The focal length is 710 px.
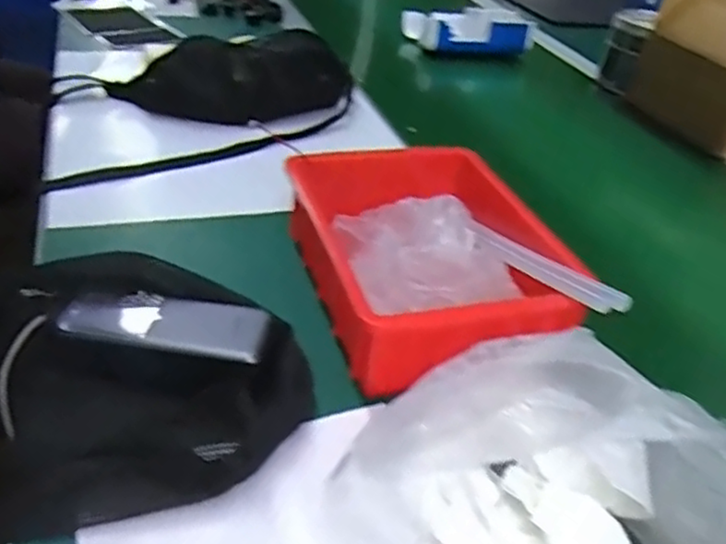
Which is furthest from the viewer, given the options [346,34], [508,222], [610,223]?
[346,34]

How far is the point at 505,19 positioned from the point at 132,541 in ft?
3.178

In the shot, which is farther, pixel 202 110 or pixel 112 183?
pixel 202 110

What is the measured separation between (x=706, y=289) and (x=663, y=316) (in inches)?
2.78

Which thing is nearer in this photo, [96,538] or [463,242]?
[96,538]

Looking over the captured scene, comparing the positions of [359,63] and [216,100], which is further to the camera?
[359,63]

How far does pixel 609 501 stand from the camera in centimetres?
38.8

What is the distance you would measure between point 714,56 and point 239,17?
69.9cm

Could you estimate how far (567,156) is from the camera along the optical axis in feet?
3.291

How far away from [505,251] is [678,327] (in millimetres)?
667

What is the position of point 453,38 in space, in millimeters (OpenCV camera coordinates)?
(136, -353, 1076)

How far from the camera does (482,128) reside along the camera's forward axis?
36.79 inches

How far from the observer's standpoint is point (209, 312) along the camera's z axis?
17.91 inches

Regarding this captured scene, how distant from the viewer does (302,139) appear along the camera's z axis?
81.9 cm

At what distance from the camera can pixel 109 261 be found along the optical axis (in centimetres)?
50.6

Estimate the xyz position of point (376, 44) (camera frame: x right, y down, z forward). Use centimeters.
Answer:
(4.3, -69.7, 218.7)

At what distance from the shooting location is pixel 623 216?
103.1 cm

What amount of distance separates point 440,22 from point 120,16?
47.3cm

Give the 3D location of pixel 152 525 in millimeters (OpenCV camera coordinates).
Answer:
(-112, 135, 380)

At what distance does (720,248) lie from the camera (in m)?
1.053

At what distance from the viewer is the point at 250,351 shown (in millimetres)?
439

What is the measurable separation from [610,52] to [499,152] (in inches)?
10.41

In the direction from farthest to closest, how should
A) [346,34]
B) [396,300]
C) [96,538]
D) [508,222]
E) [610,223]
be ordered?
1. [346,34]
2. [610,223]
3. [508,222]
4. [396,300]
5. [96,538]
